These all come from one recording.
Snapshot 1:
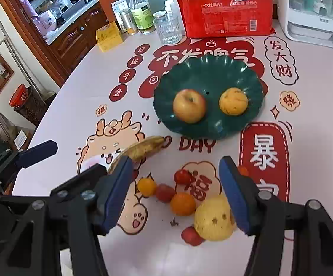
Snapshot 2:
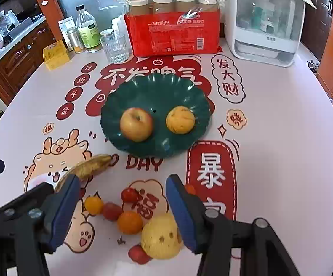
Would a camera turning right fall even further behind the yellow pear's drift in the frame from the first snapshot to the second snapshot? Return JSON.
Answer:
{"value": "yes"}
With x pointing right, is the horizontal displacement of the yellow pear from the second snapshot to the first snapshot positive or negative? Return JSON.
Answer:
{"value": "positive"}
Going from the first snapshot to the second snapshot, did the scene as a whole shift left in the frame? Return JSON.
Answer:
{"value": "yes"}
